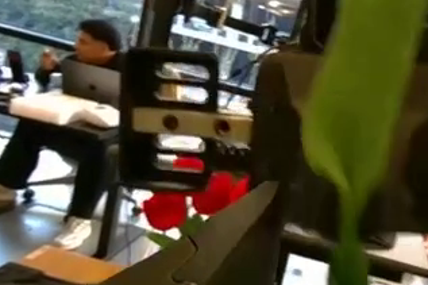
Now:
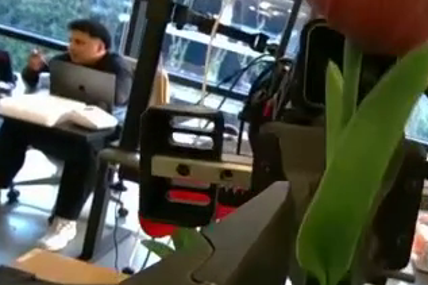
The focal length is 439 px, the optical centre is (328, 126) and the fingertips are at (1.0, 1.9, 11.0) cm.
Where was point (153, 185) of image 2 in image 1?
[137, 146]
